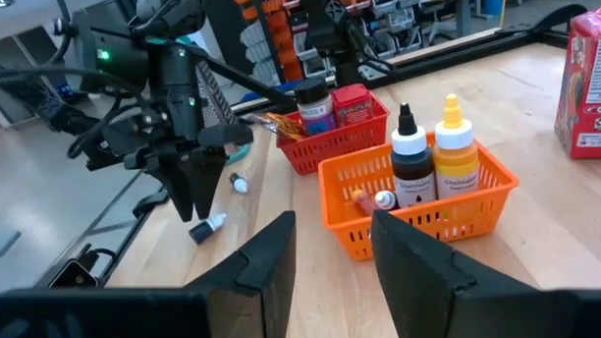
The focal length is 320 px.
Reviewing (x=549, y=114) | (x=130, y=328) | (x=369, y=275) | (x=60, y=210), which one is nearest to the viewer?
(x=130, y=328)

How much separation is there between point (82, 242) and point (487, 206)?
262.6 cm

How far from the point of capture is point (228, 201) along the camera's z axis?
0.453m

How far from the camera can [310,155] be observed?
1.422 ft

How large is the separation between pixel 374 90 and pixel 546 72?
0.285 metres

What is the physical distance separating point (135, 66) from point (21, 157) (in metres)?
5.673

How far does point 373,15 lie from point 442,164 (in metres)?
2.175

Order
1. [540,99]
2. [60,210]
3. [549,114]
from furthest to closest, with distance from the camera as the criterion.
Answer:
[60,210] > [540,99] > [549,114]

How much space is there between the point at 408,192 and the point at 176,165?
0.265 meters

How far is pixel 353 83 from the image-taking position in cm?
65.1

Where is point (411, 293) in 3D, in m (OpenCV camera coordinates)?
(0.027, 0.030, 0.075)

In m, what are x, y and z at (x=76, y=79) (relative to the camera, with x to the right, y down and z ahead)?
(-0.215, -0.086, 0.302)

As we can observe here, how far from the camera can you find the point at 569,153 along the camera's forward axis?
0.318 meters

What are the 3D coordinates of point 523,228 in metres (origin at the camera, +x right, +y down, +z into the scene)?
(0.191, 0.051, 0.268)

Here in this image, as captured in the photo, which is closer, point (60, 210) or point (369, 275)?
point (369, 275)

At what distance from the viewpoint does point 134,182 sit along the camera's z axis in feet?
9.373

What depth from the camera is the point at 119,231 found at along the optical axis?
220.3 centimetres

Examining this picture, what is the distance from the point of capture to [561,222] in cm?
26.2

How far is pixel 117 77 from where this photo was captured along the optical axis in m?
0.319

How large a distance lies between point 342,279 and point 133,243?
1.016ft

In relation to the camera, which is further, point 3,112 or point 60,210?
point 3,112

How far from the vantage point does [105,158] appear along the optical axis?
0.748 meters

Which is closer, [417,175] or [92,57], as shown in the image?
[417,175]
